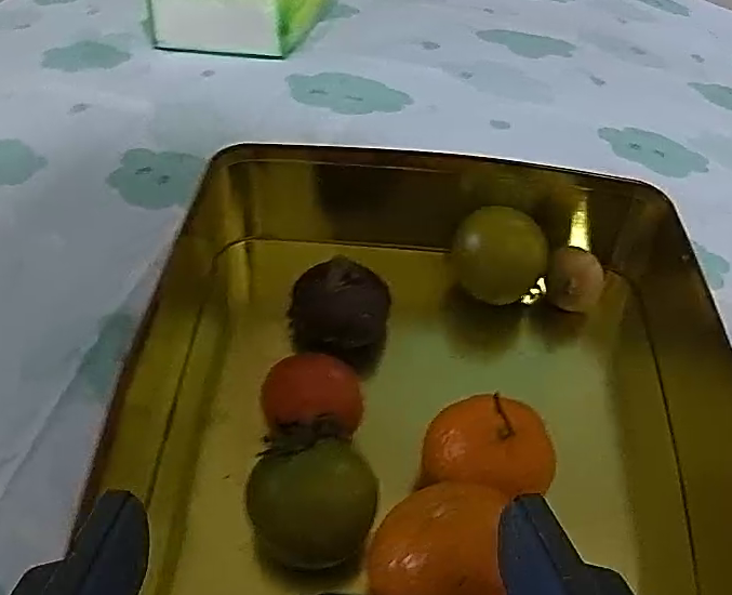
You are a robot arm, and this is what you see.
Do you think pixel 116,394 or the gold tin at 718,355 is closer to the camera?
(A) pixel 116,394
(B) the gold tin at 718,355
A
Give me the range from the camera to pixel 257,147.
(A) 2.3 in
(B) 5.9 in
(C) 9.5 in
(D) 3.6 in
C
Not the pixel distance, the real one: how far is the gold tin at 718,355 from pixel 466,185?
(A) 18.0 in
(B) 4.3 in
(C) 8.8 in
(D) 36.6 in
B
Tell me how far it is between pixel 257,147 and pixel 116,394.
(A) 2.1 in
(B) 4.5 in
B
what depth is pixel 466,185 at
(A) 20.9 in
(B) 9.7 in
B
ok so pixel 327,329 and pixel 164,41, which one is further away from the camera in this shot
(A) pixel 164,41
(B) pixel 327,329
A
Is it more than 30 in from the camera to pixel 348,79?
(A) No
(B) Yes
A
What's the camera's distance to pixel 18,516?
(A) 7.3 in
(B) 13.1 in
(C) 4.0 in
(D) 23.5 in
A
